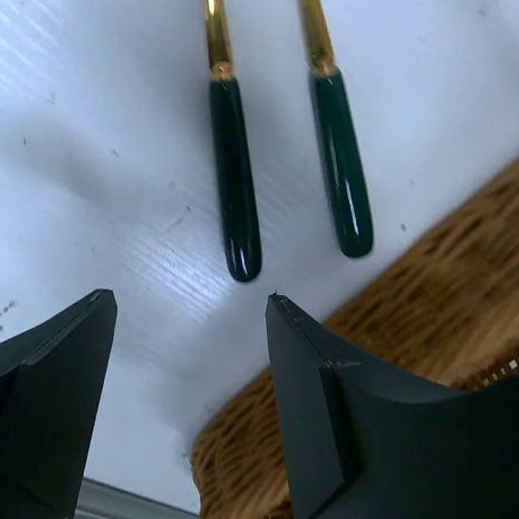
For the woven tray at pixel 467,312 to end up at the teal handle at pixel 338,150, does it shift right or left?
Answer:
left
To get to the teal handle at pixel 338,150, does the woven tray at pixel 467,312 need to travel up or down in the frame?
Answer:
up
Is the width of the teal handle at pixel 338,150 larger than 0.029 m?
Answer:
no
